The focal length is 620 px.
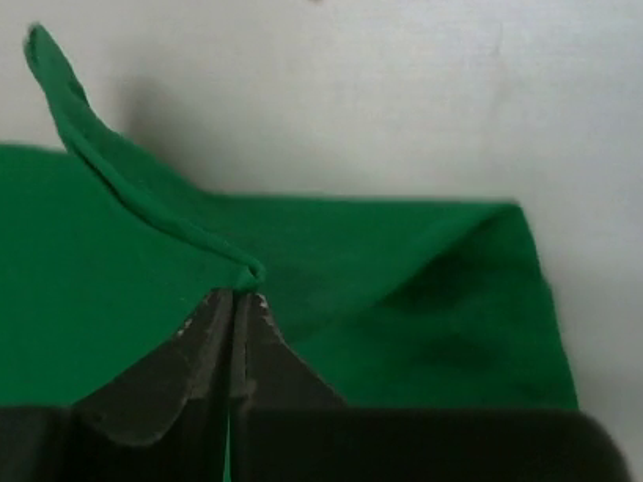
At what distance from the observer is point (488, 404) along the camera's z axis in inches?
9.76

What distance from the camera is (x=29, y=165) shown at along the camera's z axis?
309 millimetres

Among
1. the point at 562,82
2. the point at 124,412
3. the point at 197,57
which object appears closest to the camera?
the point at 124,412

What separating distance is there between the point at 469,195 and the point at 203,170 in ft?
0.39

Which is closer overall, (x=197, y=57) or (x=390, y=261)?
(x=390, y=261)

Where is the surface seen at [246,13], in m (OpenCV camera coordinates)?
(-0.033, -0.100, 0.268)

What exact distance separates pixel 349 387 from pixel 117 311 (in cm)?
12.4

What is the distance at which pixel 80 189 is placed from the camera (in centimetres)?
30.0

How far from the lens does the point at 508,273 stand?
24.2 centimetres

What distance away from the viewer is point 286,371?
0.306ft

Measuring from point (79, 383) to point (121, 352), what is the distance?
3.5 centimetres

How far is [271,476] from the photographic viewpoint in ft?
0.11

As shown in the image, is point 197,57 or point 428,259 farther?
point 197,57

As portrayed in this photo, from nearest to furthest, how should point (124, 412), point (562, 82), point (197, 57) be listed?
point (124, 412) → point (562, 82) → point (197, 57)

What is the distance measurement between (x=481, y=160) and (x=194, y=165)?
0.415 ft

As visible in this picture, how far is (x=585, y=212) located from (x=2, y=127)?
28.4 cm

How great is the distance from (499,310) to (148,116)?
0.18m

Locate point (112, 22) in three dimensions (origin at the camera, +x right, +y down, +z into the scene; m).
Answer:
(-0.101, -0.106, 0.289)

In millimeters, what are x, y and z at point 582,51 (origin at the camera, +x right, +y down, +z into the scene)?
(94, -69, 231)

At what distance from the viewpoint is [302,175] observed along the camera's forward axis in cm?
26.7

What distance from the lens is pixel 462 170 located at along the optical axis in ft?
0.81

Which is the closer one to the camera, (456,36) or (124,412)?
(124,412)

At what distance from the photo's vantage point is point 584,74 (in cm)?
23.2
